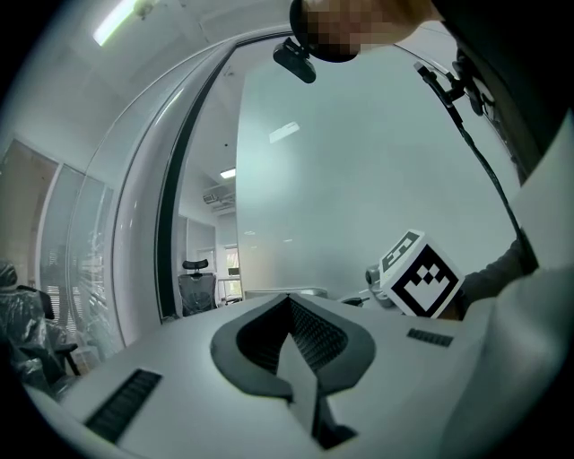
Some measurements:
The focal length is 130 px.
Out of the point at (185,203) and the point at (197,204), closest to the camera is the point at (185,203).
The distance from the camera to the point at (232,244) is 4.4 m.
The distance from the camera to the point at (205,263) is 1.8 m.
